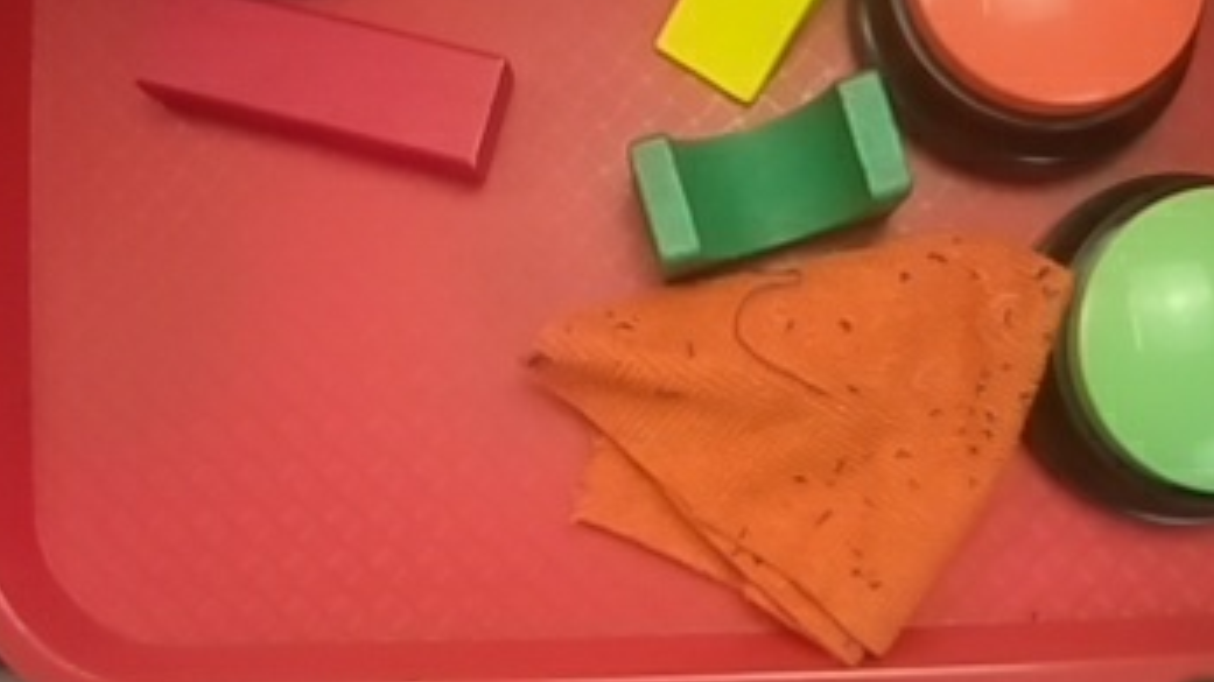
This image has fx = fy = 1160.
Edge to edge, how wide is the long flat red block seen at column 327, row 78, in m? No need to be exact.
Roughly 0.03 m.
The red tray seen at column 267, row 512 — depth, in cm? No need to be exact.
Roughly 29 cm.
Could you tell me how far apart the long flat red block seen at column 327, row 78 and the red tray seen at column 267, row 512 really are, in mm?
Roughly 108 mm.
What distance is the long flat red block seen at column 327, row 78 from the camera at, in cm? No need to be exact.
Roughly 28 cm.
